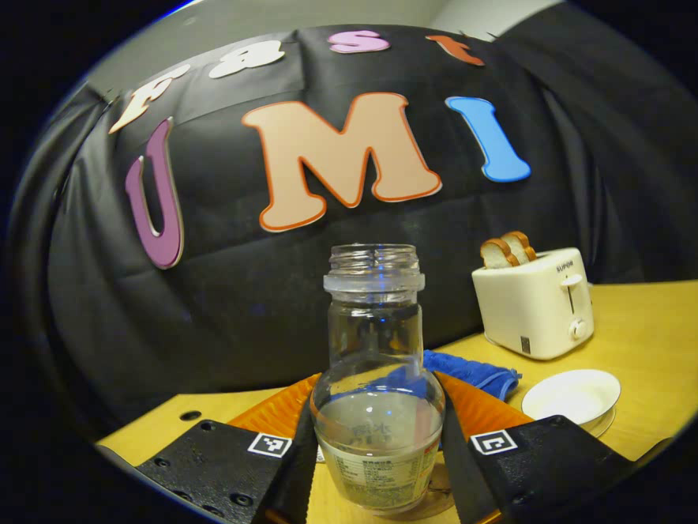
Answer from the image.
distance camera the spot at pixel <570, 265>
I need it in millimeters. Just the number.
227
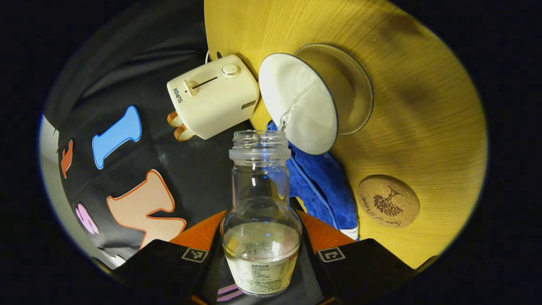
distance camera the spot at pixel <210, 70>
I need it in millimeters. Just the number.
212
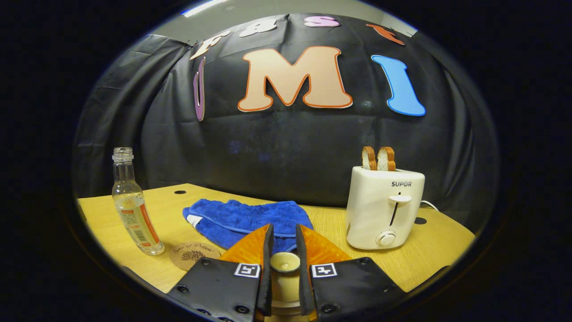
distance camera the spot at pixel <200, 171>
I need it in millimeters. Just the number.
593
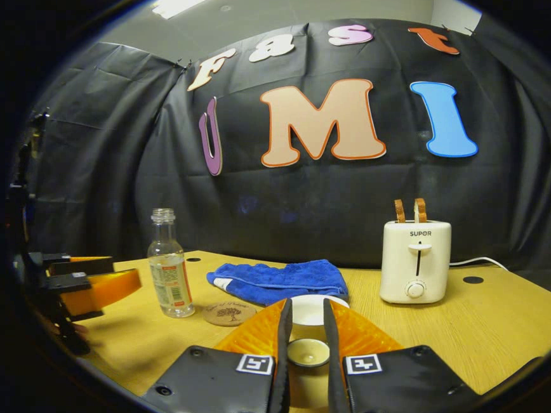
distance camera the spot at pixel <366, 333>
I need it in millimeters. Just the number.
77
